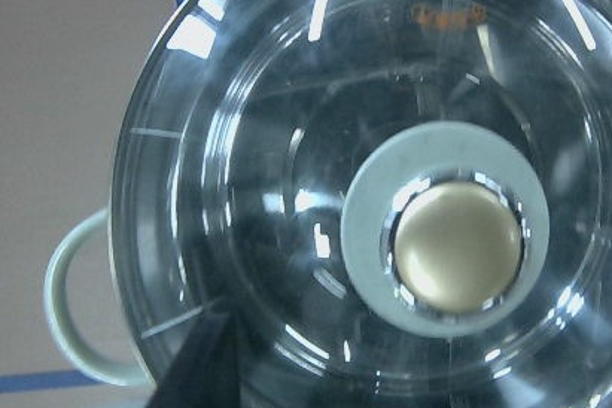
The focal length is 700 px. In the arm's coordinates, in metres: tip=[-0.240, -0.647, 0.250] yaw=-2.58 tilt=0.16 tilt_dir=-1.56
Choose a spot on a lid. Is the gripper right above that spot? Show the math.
Lid: at (429, 134)
Spot straight below the gripper: (424, 289)
Gap right in the image ≈ 0.004 m
Gap up in the image ≈ 0.045 m
Image right, in the arm's axes = (cos(yaw), sin(yaw)) = (cos(-2.58), sin(-2.58)) = (-0.846, -0.533)
Image up, in the arm's axes = (-sin(yaw), cos(yaw)) = (0.533, -0.846)
Move = gap right · image right + gap up · image up = 0.004 · (-0.846, -0.533) + 0.045 · (0.533, -0.846) = (0.021, -0.040) m
Goal = tip + move = (-0.240, -0.647) + (0.021, -0.040) = (-0.219, -0.687) m
Length of the move = √(0.021² + (-0.040)²) = 0.045 m
Lined up (within 0.02 m)? 0.045 ≥ 0.02, so no
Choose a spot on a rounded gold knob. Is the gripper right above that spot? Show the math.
Rounded gold knob: at (459, 241)
Spot straight below the gripper: (424, 289)
Gap right in the image ≈ 0.011 m
Gap up in the image ≈ 0.013 m
Image right, in the arm's axes = (cos(yaw), sin(yaw)) = (cos(-2.58), sin(-2.58)) = (-0.846, -0.533)
Image up, in the arm's axes = (-sin(yaw), cos(yaw)) = (0.533, -0.846)
Move = gap right · image right + gap up · image up = 0.011 · (-0.846, -0.533) + 0.013 · (0.533, -0.846) = (-0.002, -0.017) m
Goal = tip + move = (-0.240, -0.647) + (-0.002, -0.017) = (-0.242, -0.664) m
Length of the move = √((-0.002)² + (-0.017)²) = 0.017 m
Lined up (within 0.02 m)? 0.017 < 0.02, so yes
